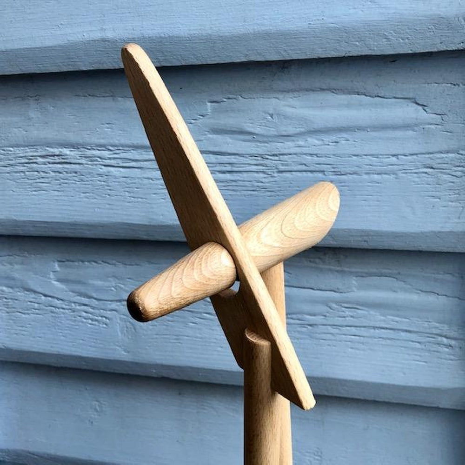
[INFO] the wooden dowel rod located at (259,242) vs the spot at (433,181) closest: wooden dowel rod located at (259,242)
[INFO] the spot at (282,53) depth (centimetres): 70
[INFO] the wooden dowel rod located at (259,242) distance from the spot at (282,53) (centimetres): 20
